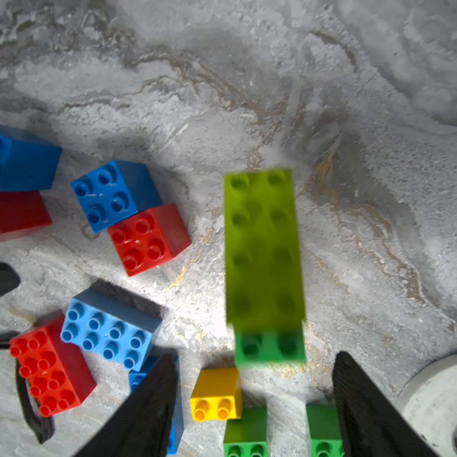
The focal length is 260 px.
Suppose a sound pulse were emitted from the camera. Which would it hit sooner, the lime-green brick at (x=264, y=286) or the green brick at (x=246, y=430)?
Answer:
the lime-green brick
Want the lego at (x=117, y=192) farther from the image centre? Push it from which side, right or left?
Answer:
right
In a horizontally flipped copy of this photo, is the lime-green brick at (x=264, y=286) to the right or left of the lego at (x=117, y=192)?
Answer:
left
In pixel coordinates with the origin at the top-left and y increasing downward, which has the smaller y value: the green brick at (x=246, y=430) or the lego at (x=117, y=192)?
Answer:
the lego
